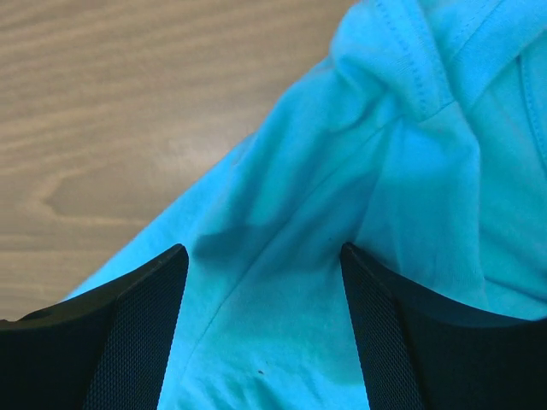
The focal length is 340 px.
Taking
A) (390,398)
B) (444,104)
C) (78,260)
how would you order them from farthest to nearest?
(78,260) → (444,104) → (390,398)

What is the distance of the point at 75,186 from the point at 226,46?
117mm

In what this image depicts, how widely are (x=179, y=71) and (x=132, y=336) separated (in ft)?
0.385

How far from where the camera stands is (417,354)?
7.0 cm

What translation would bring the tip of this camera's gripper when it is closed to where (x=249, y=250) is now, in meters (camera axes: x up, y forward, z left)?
(-0.001, 0.009, 0.006)

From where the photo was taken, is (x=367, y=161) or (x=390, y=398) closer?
(x=390, y=398)

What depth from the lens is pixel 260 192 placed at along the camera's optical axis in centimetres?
14.7

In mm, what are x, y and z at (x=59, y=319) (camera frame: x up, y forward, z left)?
(-24, 69, 45)

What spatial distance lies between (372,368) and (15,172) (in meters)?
0.221

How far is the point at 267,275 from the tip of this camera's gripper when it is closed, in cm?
1.5

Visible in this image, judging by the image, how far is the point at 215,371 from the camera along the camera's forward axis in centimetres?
17.9

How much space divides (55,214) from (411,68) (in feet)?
0.667

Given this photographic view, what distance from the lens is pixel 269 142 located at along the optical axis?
14.0cm

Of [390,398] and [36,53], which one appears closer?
[390,398]

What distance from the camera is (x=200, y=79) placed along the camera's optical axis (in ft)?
0.504

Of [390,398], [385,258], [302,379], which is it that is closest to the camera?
[390,398]

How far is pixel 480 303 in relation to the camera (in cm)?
13.0

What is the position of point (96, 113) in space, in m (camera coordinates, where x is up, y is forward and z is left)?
(0.049, 0.174, 0.094)

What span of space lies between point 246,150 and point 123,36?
3.32 inches

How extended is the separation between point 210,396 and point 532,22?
21.9cm

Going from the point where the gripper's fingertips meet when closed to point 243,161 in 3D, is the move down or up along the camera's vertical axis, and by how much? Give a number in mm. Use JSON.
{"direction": "up", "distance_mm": 39}

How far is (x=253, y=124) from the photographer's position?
0.496 ft

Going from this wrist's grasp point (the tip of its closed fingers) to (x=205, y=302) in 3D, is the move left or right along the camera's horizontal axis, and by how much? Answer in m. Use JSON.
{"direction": "left", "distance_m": 0.030}

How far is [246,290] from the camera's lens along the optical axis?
162 mm

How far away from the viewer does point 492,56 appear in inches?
4.51

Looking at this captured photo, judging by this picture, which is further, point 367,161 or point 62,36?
point 62,36

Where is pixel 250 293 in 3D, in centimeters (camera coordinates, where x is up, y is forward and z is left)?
(-4.2, 16.2, 1.2)
